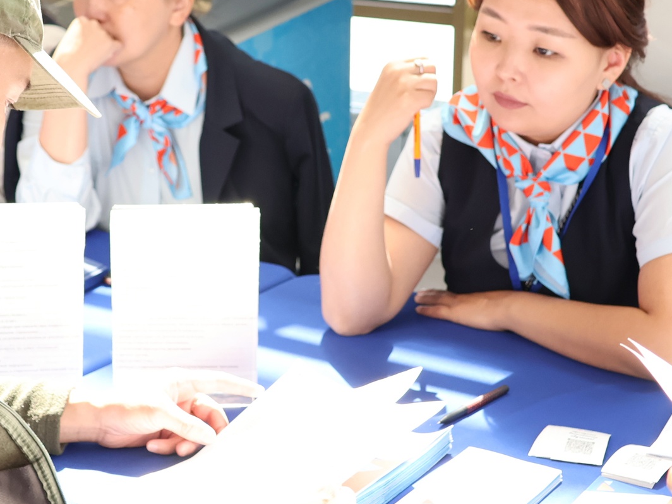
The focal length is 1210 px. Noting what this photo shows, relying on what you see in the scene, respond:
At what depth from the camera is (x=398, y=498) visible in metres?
1.49

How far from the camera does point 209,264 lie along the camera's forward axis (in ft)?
5.91

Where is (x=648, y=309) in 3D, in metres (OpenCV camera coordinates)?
(0.49, 0.09, 1.96)

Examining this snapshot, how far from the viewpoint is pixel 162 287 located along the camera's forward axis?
1808mm

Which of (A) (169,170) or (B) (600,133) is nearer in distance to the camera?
(B) (600,133)

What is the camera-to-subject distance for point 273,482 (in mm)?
1439

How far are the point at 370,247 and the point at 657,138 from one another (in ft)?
1.71

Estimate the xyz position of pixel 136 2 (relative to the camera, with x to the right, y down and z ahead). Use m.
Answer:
(-0.44, -0.55, 2.63)

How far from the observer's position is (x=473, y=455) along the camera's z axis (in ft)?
5.23

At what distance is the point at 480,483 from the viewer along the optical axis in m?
1.51

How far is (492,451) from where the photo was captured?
1.62m

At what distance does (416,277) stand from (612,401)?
0.50 meters

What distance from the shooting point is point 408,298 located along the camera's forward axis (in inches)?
87.4

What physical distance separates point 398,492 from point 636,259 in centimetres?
81

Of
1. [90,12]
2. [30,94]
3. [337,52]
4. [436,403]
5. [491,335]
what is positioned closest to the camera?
[30,94]

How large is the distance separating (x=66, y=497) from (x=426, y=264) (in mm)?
954

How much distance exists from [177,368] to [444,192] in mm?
683

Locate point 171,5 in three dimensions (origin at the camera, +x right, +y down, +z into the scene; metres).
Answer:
(-0.37, -0.55, 2.69)

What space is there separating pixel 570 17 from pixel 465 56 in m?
3.71

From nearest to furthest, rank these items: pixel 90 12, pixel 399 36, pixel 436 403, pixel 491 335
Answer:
pixel 436 403
pixel 491 335
pixel 90 12
pixel 399 36

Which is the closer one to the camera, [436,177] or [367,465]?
[367,465]

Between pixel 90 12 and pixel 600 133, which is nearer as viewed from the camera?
pixel 600 133

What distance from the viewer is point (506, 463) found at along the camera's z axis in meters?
1.57
